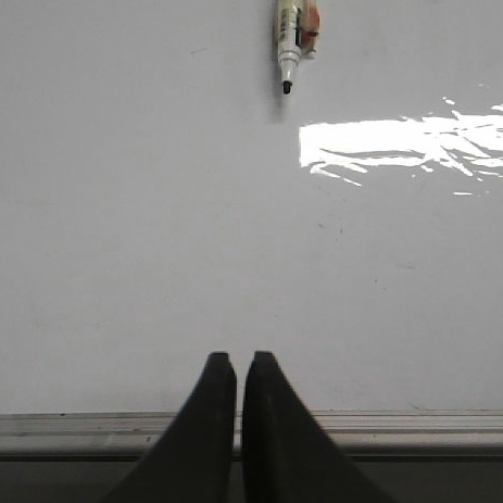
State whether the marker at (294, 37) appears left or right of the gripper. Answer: right
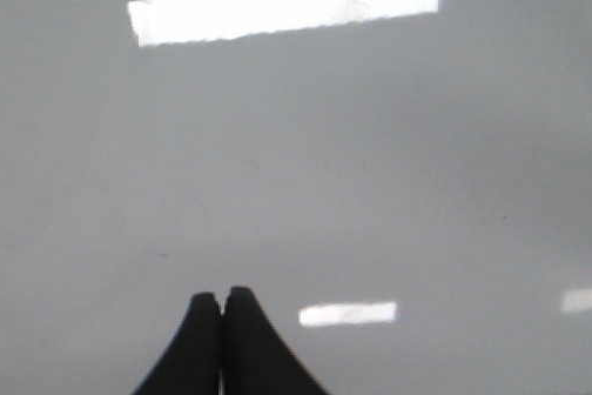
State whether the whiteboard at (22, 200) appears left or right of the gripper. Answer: left
